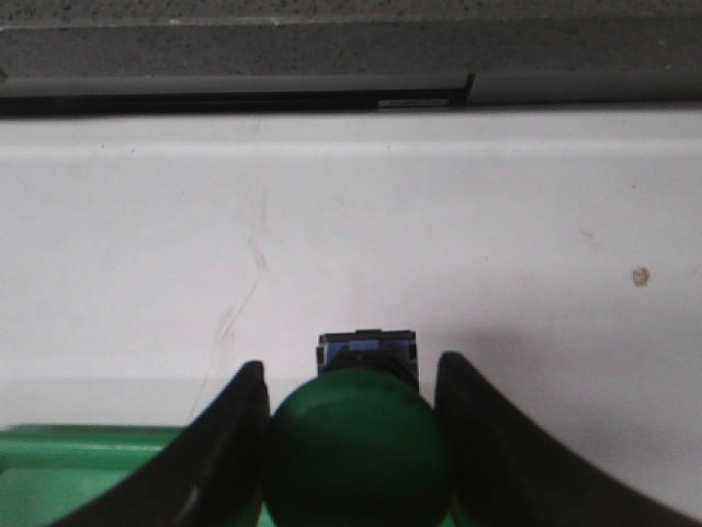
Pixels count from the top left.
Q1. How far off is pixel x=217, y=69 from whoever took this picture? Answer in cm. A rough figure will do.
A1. 24

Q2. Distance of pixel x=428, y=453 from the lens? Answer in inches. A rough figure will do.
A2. 4

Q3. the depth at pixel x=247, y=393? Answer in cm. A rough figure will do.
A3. 10

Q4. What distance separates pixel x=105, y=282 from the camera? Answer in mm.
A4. 296

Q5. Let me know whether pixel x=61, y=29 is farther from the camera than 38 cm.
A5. Nope.

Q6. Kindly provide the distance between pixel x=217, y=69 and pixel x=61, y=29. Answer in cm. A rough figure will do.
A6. 6

